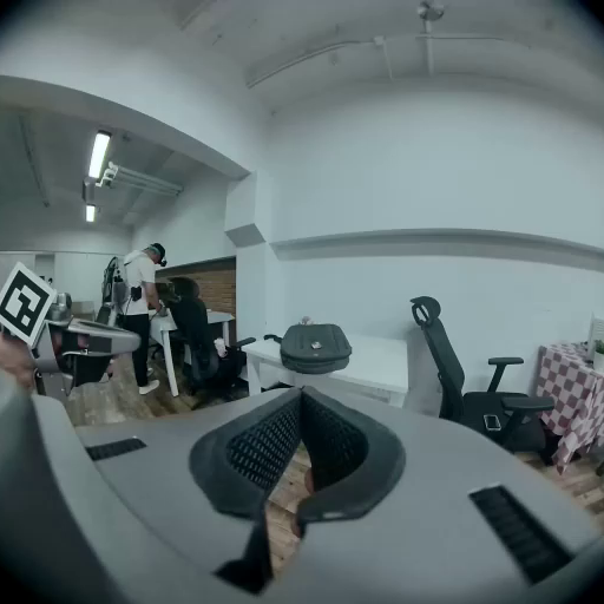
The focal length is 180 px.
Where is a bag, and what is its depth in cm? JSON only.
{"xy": [326, 347], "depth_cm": 82.4}
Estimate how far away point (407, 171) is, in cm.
97.2
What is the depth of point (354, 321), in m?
1.374
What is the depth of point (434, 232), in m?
1.023
